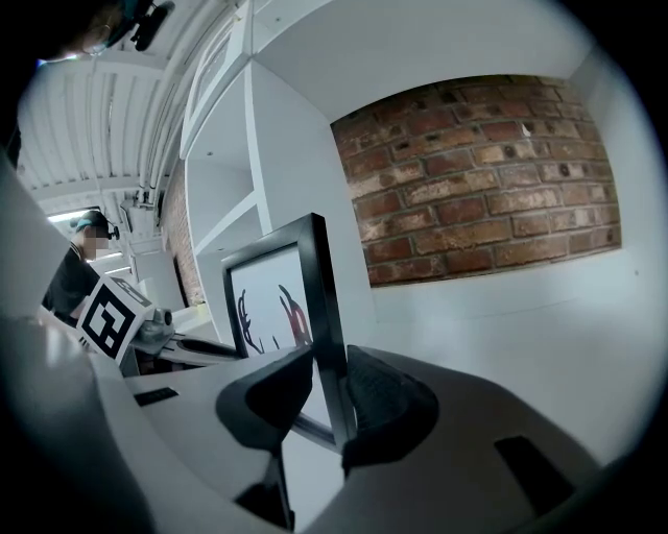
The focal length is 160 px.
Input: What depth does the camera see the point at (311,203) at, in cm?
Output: 19.3 cm
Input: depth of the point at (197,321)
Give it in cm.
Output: 72.3 cm
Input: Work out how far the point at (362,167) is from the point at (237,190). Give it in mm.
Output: 343 mm
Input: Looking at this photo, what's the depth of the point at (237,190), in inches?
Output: 14.5 in
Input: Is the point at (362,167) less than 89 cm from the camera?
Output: Yes
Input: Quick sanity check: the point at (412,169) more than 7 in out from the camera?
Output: Yes
